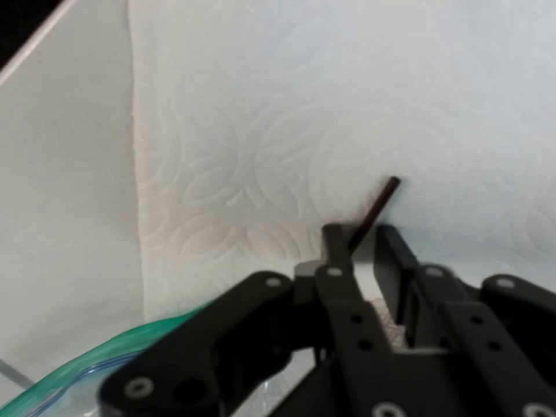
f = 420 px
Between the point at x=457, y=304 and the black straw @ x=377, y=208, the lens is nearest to the point at x=457, y=304.
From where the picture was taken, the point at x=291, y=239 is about 17.5 cm away.
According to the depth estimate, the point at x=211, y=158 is 15.5 cm from the camera.
